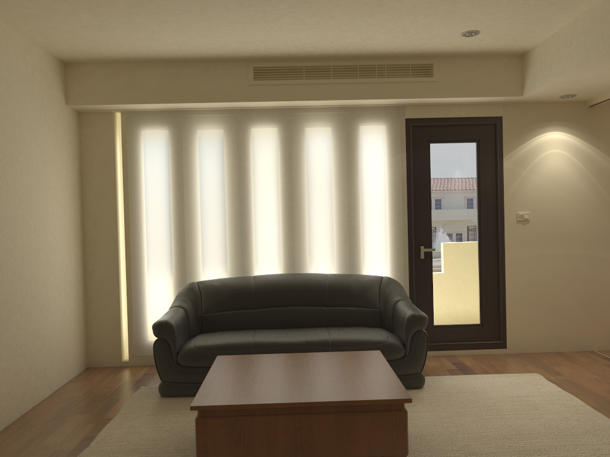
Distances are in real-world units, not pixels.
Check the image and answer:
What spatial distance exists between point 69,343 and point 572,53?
5079 millimetres

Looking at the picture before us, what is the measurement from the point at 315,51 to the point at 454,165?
1.87 meters

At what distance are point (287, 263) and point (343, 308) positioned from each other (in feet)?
2.59

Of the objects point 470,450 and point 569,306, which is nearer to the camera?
point 470,450

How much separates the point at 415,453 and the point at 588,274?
11.0 ft

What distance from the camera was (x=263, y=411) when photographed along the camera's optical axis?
2.87m

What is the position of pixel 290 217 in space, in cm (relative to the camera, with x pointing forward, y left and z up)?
(543, 15, 11)

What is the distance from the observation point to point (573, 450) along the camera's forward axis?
10.6ft

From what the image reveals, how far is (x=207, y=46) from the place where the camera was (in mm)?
4675

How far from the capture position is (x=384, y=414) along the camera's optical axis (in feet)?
9.44

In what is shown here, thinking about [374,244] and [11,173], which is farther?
[374,244]

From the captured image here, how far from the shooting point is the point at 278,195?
5428 mm

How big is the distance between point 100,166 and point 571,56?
14.5ft

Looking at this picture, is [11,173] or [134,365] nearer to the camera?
[11,173]

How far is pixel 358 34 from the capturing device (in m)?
4.47

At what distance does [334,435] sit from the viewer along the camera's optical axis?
2.87m

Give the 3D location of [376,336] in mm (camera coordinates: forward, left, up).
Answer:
(4515, -611, -921)

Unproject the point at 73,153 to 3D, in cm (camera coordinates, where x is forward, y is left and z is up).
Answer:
(522, 227, 74)

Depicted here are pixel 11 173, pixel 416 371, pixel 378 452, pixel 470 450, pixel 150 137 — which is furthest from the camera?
pixel 150 137

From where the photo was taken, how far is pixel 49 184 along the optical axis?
4685 mm

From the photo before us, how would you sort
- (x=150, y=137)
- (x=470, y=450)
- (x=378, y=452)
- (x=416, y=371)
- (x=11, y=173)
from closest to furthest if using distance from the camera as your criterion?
(x=378, y=452) < (x=470, y=450) < (x=11, y=173) < (x=416, y=371) < (x=150, y=137)

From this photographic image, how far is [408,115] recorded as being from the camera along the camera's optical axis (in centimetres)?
545

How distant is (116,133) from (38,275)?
1734 millimetres
